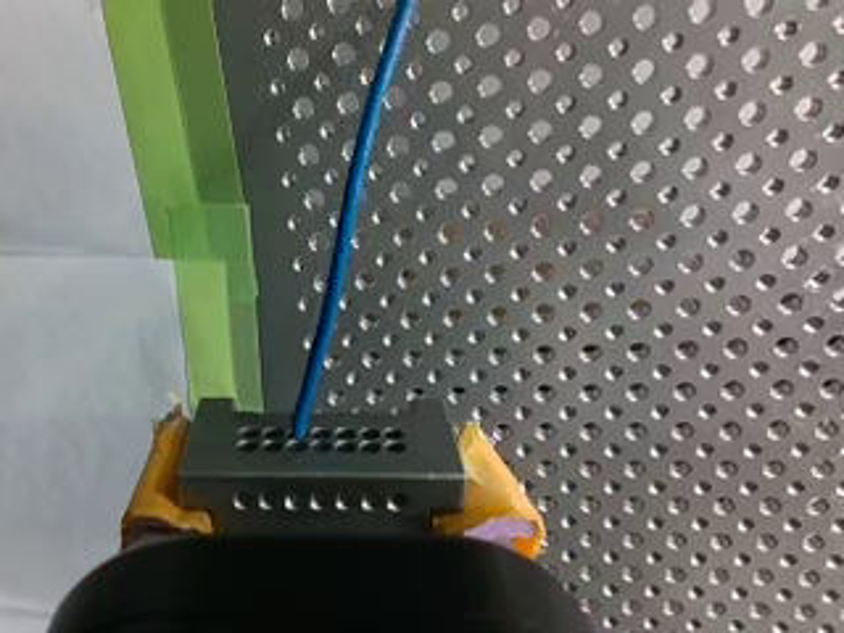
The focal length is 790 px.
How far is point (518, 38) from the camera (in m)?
0.322
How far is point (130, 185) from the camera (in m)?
0.381
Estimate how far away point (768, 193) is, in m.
0.325
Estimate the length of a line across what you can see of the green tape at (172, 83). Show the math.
Actual span ≈ 4.9 cm
Opposite edges: (145, 211), (241, 193)
Apparent span = √((241 − 145)² + (211 − 193)²) = 98 px
